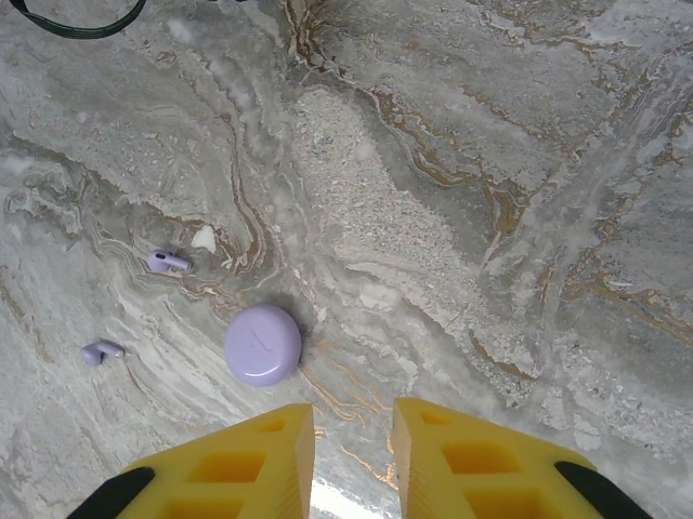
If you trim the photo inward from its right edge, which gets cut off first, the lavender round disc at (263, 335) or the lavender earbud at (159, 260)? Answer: the lavender round disc
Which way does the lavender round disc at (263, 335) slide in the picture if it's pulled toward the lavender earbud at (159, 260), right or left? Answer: left
